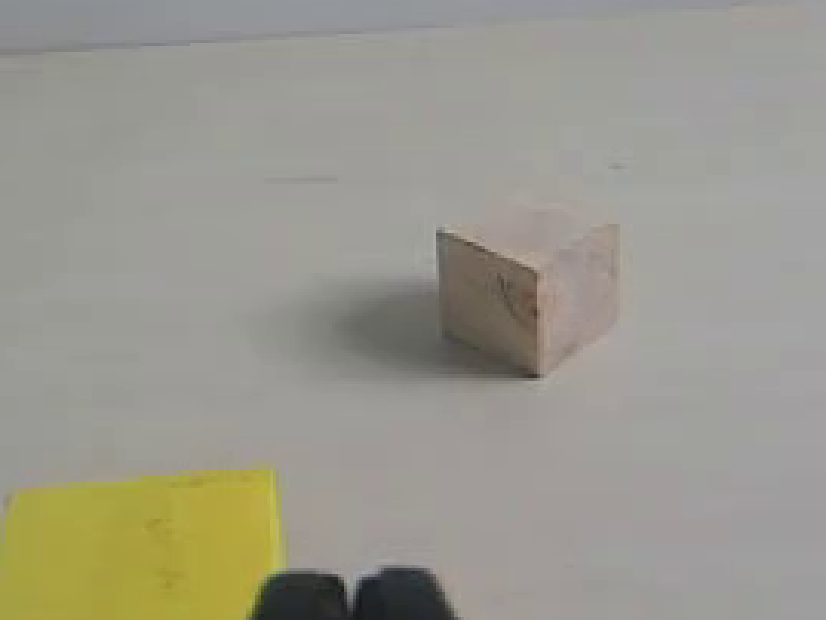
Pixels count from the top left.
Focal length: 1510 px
the yellow cube @ [130, 581]-the smaller pale wood cube @ [526, 274] closer to camera	the yellow cube
the smaller pale wood cube @ [526, 274] width across	5.5 cm
